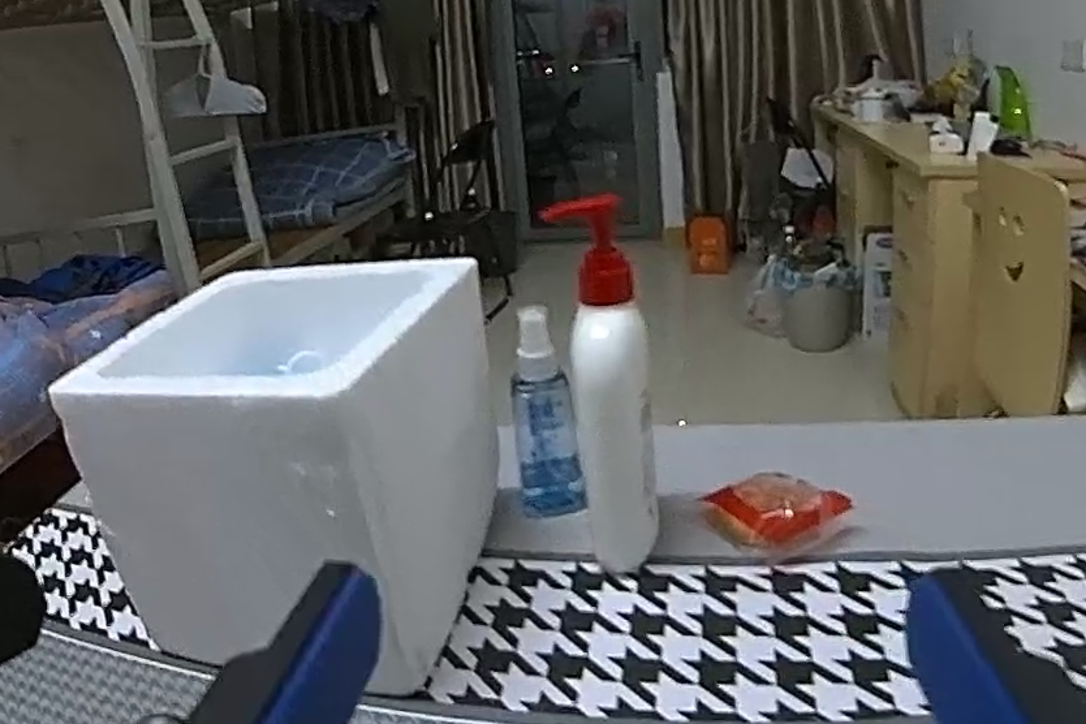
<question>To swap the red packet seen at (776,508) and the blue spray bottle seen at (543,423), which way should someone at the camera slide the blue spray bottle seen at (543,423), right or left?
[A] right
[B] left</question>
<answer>[A] right</answer>
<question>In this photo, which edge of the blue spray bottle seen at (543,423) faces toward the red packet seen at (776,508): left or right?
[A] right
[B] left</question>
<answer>[A] right</answer>
